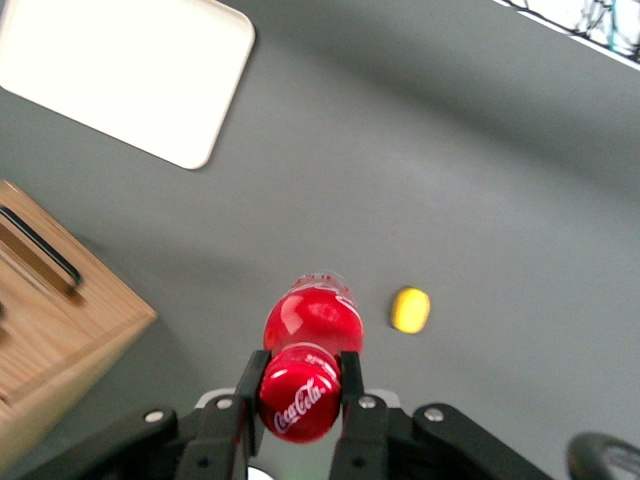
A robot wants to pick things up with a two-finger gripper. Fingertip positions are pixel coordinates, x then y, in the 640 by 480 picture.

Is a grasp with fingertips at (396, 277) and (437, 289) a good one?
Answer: No

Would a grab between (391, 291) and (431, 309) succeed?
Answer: Yes

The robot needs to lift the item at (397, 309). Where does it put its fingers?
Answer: [[388, 300], [428, 312]]

